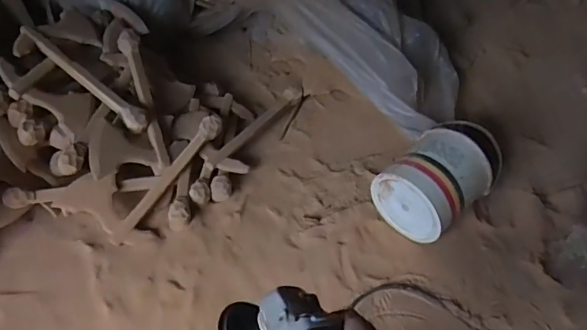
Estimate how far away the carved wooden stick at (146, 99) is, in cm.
118.1
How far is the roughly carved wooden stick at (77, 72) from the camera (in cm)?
113.7
